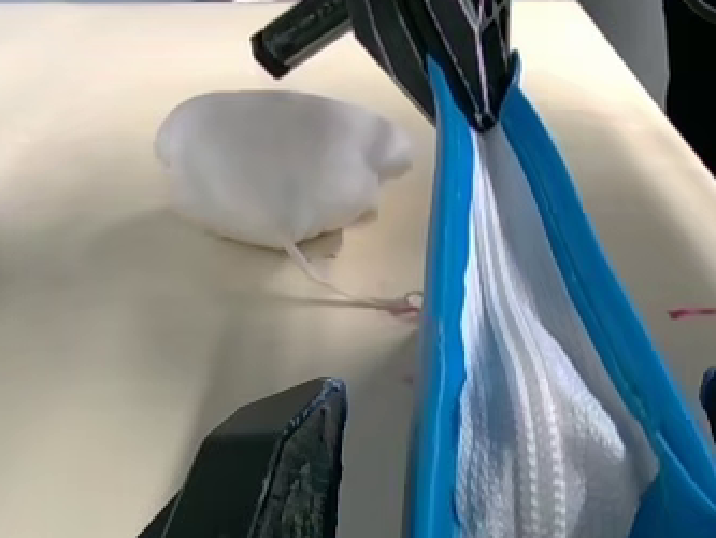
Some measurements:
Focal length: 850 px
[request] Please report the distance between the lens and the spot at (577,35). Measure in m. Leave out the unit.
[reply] 0.570
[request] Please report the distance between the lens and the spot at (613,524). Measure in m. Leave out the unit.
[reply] 0.078
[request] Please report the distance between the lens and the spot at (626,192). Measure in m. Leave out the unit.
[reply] 0.336
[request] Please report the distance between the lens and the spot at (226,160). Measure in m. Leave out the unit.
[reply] 0.294
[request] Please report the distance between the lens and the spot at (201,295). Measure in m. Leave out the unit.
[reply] 0.278
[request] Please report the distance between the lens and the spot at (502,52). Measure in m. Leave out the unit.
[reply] 0.187
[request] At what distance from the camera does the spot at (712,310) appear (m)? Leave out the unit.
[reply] 0.253
